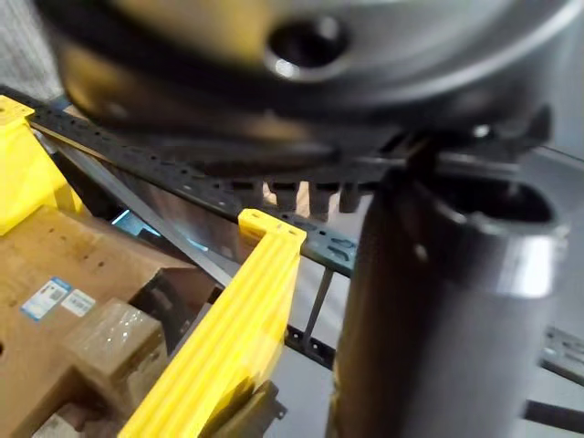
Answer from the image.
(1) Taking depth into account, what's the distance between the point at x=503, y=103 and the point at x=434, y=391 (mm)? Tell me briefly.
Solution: About 56 millimetres.
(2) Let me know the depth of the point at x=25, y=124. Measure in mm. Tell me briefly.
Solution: Estimated at 419 millimetres.
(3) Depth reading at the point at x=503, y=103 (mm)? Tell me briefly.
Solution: It's about 47 millimetres away.
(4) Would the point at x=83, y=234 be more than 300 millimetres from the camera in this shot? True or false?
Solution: True.
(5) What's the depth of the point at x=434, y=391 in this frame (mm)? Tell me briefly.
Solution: About 56 millimetres.
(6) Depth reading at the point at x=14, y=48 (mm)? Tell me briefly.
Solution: Looks like 571 millimetres.
